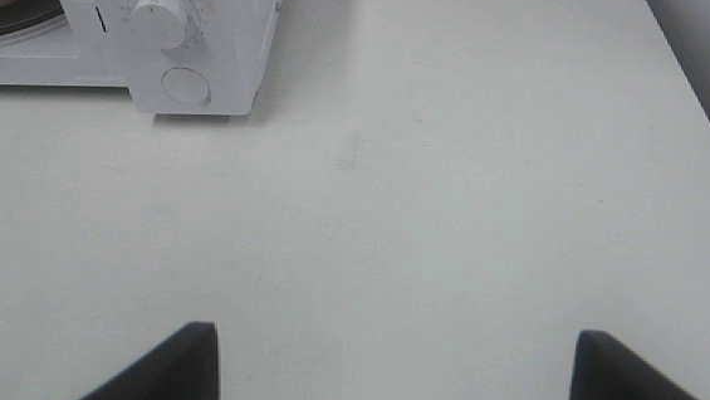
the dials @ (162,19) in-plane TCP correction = Left by 16 centimeters and up by 4 centimeters
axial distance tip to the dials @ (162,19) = 36 centimeters
